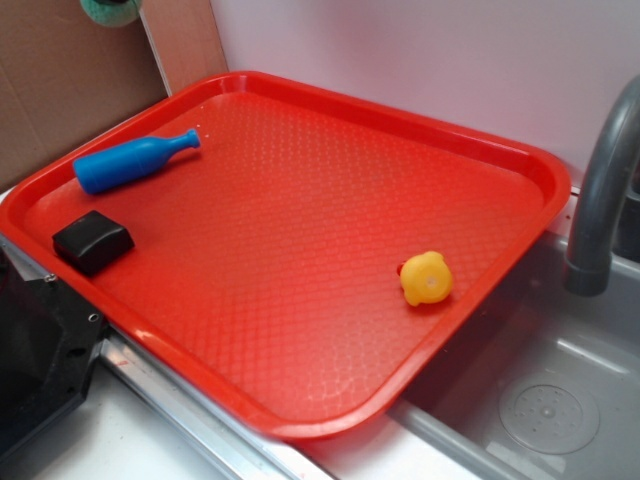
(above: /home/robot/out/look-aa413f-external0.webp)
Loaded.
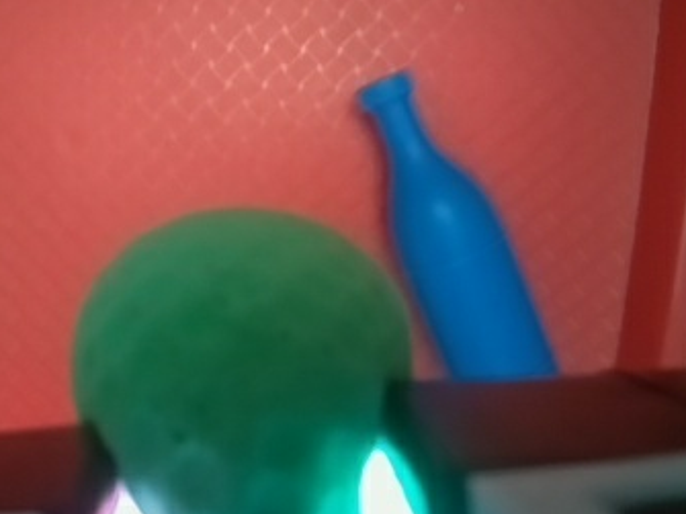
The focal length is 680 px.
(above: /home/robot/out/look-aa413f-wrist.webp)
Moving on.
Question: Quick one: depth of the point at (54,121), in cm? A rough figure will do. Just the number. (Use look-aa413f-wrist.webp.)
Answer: 22

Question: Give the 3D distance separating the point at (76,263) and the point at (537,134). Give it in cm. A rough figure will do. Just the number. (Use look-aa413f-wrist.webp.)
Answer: 16

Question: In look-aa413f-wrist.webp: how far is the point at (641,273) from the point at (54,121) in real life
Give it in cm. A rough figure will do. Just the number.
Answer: 20

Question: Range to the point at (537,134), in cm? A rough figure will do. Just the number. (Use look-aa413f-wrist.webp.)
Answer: 22

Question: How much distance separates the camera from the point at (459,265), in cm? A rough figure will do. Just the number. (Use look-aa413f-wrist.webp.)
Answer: 22

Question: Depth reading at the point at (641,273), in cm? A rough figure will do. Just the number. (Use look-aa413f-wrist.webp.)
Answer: 23

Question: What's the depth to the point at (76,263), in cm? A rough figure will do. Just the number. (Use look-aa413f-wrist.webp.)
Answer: 22

